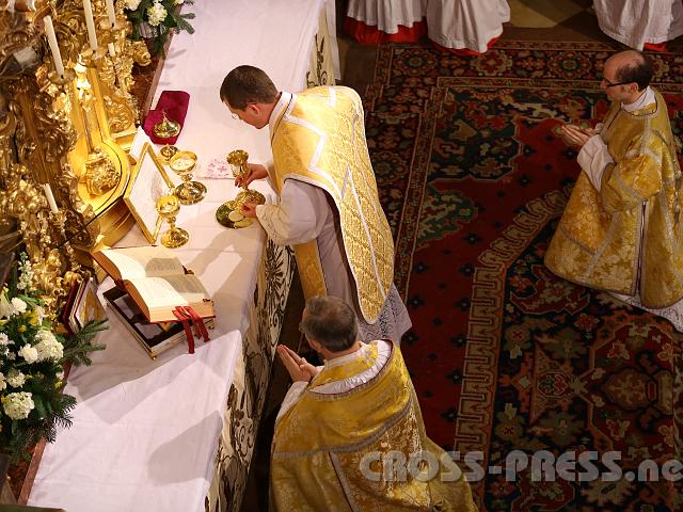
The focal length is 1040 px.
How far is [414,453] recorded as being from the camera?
3991 millimetres

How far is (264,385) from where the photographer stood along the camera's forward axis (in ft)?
16.1

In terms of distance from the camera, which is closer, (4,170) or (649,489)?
(4,170)

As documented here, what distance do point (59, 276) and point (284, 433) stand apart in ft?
3.52

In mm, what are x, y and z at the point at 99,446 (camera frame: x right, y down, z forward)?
(-878, 692, 3764)

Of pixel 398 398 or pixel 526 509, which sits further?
pixel 526 509

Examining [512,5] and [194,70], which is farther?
[512,5]

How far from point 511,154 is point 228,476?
3.16m

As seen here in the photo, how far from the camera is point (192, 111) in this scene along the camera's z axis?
207 inches

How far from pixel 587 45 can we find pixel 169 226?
3956 millimetres

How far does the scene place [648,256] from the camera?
17.4 ft

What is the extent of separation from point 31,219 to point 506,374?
2.51 meters

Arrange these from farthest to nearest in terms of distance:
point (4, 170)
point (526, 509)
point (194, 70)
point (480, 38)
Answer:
point (480, 38) → point (194, 70) → point (526, 509) → point (4, 170)

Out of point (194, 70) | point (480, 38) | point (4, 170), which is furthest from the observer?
point (480, 38)

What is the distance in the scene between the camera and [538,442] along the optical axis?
4.87 meters

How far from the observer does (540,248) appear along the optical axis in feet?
19.1

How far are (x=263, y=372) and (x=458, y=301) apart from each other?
1.26 m

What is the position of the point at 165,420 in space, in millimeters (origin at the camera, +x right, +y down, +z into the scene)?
(-653, 613, 3854)

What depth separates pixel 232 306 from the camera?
4.28 meters

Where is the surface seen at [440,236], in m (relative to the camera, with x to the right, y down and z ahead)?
(0.56, -0.11, 5.94)

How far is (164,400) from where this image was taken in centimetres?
392

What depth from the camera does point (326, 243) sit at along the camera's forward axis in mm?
4437

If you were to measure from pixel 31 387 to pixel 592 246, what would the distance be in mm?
3040
